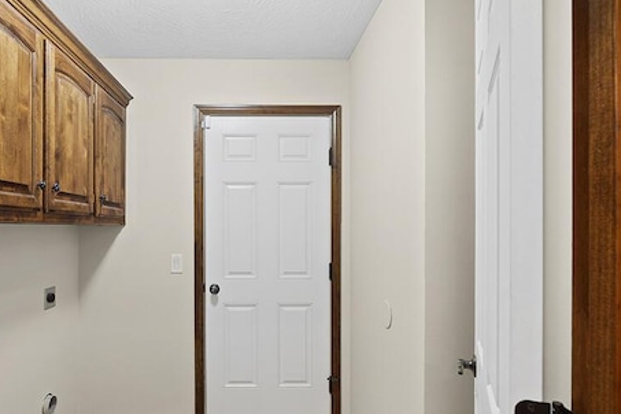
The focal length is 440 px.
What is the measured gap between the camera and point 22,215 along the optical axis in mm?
1544

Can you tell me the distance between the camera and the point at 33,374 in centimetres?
220

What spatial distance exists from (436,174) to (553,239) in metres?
0.98

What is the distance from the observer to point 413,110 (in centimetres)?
187

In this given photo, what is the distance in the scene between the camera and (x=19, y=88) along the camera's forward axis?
1.51 meters

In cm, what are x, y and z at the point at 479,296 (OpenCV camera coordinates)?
(44, 24, 121)

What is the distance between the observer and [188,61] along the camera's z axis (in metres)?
2.91

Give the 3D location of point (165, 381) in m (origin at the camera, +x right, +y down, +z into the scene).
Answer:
(-0.97, 1.16, 2.82)

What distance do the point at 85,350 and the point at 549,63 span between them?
2.97 m

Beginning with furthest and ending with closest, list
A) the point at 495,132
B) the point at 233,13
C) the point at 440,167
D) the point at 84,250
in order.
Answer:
the point at 84,250 → the point at 233,13 → the point at 440,167 → the point at 495,132

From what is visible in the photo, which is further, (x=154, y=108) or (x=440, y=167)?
(x=154, y=108)

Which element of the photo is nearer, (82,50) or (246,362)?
(82,50)

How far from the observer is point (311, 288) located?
297cm

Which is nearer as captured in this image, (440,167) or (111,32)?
(440,167)

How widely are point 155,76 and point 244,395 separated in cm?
221

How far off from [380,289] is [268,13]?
5.04 ft

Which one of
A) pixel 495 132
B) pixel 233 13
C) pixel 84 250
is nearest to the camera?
pixel 495 132

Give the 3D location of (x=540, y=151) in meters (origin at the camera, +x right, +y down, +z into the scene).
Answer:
(0.33, -0.08, 0.68)

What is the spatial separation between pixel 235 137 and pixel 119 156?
0.75 m

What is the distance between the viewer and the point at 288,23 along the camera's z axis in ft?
8.07

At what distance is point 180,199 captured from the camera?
2870 mm

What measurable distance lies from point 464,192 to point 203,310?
184cm

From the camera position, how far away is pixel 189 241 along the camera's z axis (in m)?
2.87
